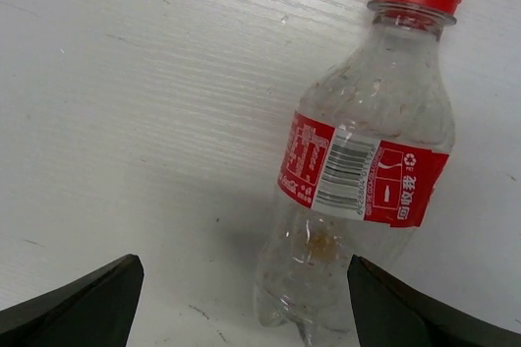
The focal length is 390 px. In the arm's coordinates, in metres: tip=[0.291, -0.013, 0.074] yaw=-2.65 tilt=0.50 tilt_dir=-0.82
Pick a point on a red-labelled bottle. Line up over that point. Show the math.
Red-labelled bottle: at (371, 144)
Going straight down, the gripper lands at: (265, 205)
Gap right in the picture ≈ 0.046 m
Gap up in the picture ≈ 0.045 m
Picture right, in the arm's axes = (cos(yaw), sin(yaw)) = (cos(-2.65), sin(-2.65)) = (-0.882, -0.472)
Picture up, in the arm's axes = (-sin(yaw), cos(yaw)) = (0.472, -0.882)
Move = gap right * picture right + gap up * picture up = 0.046 * (-0.882, -0.472) + 0.045 * (0.472, -0.882) = (-0.019, -0.061) m
Target = tip + move = (0.291, -0.013) + (-0.019, -0.061) = (0.272, -0.074) m
Distance to move = sqrt((-0.019)^2 + (-0.061)^2) = 0.064 m
Lined up before moving (within 0.02 m)? 0.064 >= 0.02, so no
